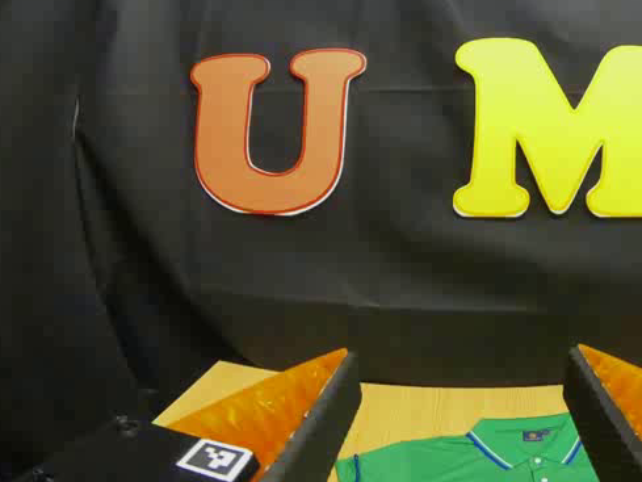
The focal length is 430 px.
Estimate how far the wooden table at <422, 409> lies from the spot at <462, 87> in the physical scene. [centimeters]

~56.2 centimetres.

Pick the nearer of the spot at <563, 49> and the spot at <235, 96>.

The spot at <563, 49>.

The spot at <235, 96> is how far from the spot at <499, 419>, in centimeters?

~69.9 centimetres.

